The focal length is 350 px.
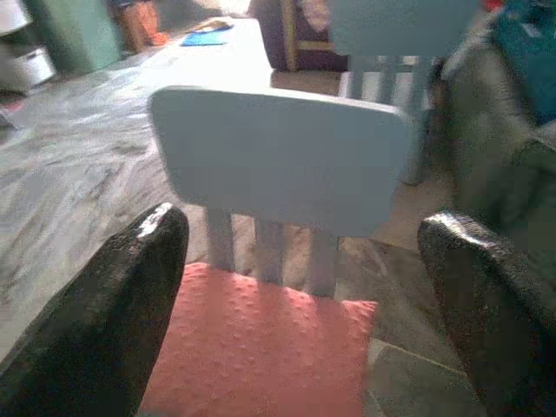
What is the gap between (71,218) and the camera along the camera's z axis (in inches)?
50.75

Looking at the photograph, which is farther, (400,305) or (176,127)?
(400,305)

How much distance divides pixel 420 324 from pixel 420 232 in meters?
0.918

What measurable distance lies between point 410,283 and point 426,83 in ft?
1.933

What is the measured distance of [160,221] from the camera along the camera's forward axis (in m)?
0.084

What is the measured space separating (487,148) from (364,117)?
50.5cm

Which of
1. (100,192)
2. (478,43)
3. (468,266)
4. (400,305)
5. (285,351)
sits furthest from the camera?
(100,192)

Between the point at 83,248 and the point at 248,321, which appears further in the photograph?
the point at 83,248

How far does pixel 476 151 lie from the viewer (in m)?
0.819

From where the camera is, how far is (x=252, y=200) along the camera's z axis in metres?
0.540

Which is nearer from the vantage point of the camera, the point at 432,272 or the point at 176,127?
the point at 432,272

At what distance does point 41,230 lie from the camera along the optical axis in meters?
1.256

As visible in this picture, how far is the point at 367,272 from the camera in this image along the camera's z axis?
1024mm

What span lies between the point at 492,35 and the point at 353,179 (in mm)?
927

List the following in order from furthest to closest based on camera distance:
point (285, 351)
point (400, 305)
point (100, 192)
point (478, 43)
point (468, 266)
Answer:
point (100, 192) > point (478, 43) > point (400, 305) > point (285, 351) > point (468, 266)

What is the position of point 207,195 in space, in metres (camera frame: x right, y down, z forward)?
(-0.114, -0.012, 0.566)

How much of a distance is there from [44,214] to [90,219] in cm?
20.0

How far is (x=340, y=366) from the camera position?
47.2cm

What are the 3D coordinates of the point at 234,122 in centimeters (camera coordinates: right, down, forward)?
(-6.0, -10.9, 48.5)

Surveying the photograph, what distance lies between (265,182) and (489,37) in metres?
0.984

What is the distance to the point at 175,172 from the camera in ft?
1.851

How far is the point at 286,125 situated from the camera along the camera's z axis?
461 mm

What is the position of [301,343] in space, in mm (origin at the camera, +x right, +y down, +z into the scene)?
(33, 197, 490)
